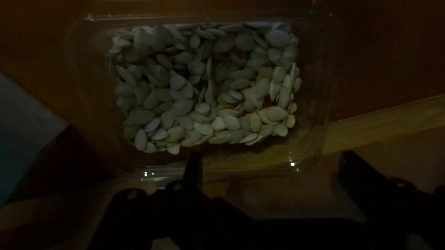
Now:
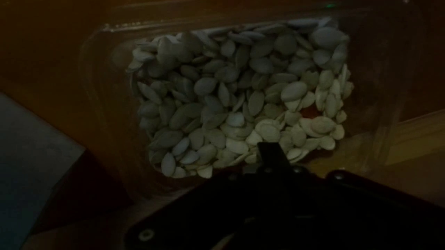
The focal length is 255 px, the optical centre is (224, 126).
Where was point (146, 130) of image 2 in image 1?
[122, 107]
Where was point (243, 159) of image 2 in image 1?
[207, 140]
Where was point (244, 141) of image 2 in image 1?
[209, 124]
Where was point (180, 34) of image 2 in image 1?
[155, 26]
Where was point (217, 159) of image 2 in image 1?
[184, 138]
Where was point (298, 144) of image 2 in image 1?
[254, 130]
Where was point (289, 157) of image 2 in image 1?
[245, 140]
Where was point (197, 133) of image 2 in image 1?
[168, 115]
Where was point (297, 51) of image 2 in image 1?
[254, 48]
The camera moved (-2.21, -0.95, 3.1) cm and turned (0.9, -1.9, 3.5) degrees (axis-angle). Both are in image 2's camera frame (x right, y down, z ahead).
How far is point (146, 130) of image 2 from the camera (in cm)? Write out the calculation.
In image 1: (122, 107)
Lens distortion: small
Corrected for the turn = (122, 107) rotated by (-0.9, 1.9, -3.5) degrees = (131, 117)
Shift in x = 131 - 146 = -15 px
Pixels from centre = 131 - 224 = -93 px
Depth = (focal length * move right - pixels from centre * move ahead) / shift = (255 * (-2.21) - (-93) * 3.1) / (-15) = (-563.55 - (-288.3)) / (-15) = -275.25 / (-15) = 18.4 cm
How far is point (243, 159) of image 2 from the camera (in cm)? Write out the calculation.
In image 1: (207, 140)
Lens distortion: small
Corrected for the turn = (207, 140) rotated by (-0.9, 1.9, -3.5) degrees = (216, 145)
Shift in x = 216 - 243 = -27 px
Pixels from centre = 216 - 224 = -8 px
Depth = (focal length * move right - pixels from centre * move ahead) / shift = (255 * (-2.21) - (-8) * 3.1) / (-27) = (-563.55 - (-24.8)) / (-27) = -538.75 / (-27) = 20.0 cm
